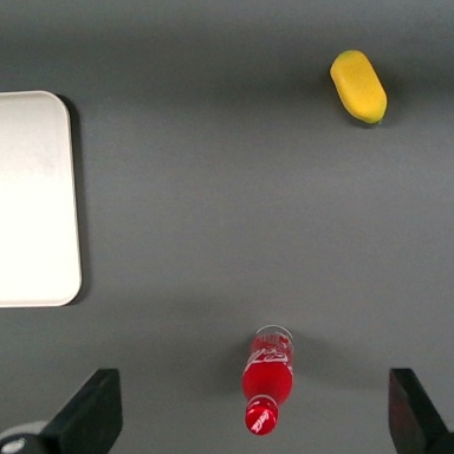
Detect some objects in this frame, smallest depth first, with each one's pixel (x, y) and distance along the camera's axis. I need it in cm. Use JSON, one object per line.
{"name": "red soda bottle", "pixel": [267, 375], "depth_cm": 44.9}
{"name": "yellow mango", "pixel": [360, 90], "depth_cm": 50.1}

